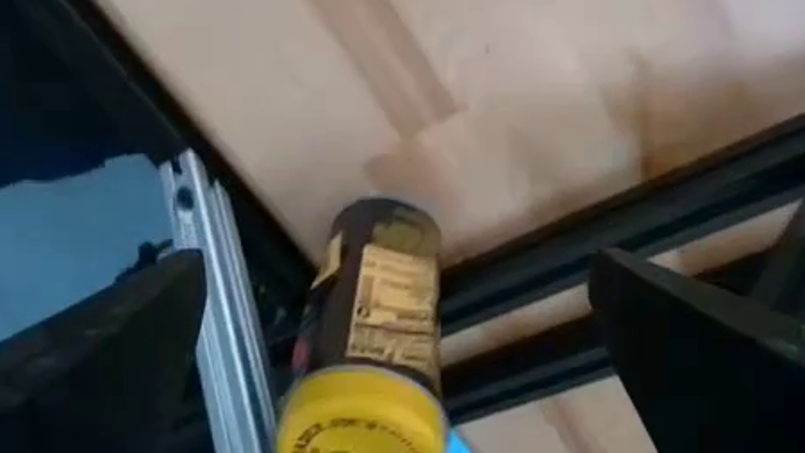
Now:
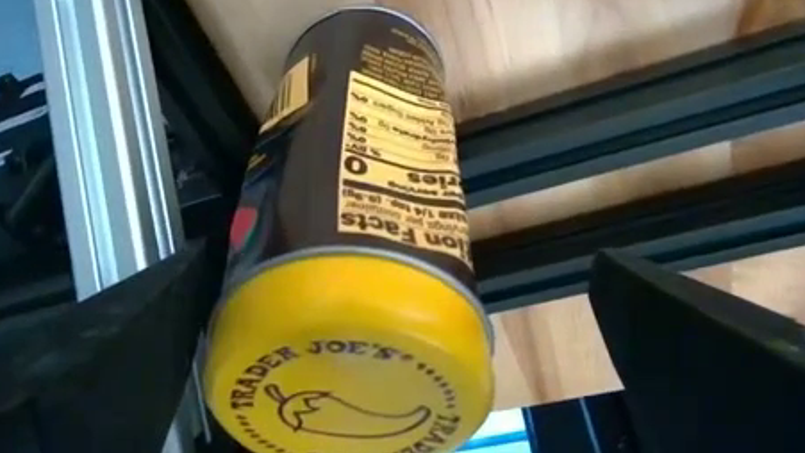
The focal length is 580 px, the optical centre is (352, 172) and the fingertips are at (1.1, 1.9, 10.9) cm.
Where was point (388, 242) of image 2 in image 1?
[375, 361]
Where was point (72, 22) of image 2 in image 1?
[193, 235]
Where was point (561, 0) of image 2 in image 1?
[507, 175]
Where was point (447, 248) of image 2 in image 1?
[414, 363]
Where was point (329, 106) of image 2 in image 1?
[350, 272]
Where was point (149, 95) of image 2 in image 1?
[241, 272]
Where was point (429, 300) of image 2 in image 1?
[394, 392]
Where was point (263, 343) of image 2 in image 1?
[306, 421]
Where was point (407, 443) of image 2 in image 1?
out of view
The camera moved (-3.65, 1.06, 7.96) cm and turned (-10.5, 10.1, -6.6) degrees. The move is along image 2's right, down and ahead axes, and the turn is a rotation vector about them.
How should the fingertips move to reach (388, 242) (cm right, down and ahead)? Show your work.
In image 1: (375, 361)
Lens distortion: small
Without the rotation = (375, 361) rotated by (10.5, -10.1, 6.6) degrees = (258, 246)
Shift in x = 258 - 388 = -130 px
Pixels from centre = 258 - 352 = -94 px
Depth = (focal length · move right - pixels from centre · move ahead) / shift = (580 · (-3.65) - (-94) · 7.96) / (-130) = (-2117 - (-748.24)) / (-130) = -1368.76 / (-130) = 10.5 cm
Right of the camera = (x - centre x) · depth / focal length = (388 - 352) · 10.5 / 580 = 0.7 cm
Down from the camera = (y - centre y) · depth / focal length = (242 - 172) · 10.5 / 580 = 1.3 cm
From the fingertips = (right, down, depth) - fingertips = (0.7, 1.3, 10.5) - (1.1, 1.9, 10.9) = (-0.4, -0.6, -0.4) cm
Would the fingertips close on that exact spot? yes
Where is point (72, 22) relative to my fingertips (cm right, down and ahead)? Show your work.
In image 1: (193, 235)
Lens distortion: small
Without the rotation = (193, 235) rotated by (10.5, -10.1, 6.6) degrees = (76, 103)
Shift in y = 103 - 22 = 81 px
Pixels from centre = 103 - 172 = -69 px
Depth = (focal length · move down - pixels from centre · move ahead) / shift = (580 · 1.06 - (-69) · 7.96) / 81 = (614.8 - (-549.24)) / 81 = 1164.04 / 81 = 14.4 cm
Right of the camera = (x - centre x) · depth / focal length = (72 - 352) · 14.4 / 580 = -7.0 cm
Down from the camera = (y - centre y) · depth / focal length = (22 - 172) · 14.4 / 580 = -3.7 cm
From the fingertips = (right, down, depth) - fingertips = (-7.0, -3.7, 14.4) - (1.1, 1.9, 10.9) = (-8.1, -5.6, 3.5) cm
Would the fingertips close on that exact spot? no
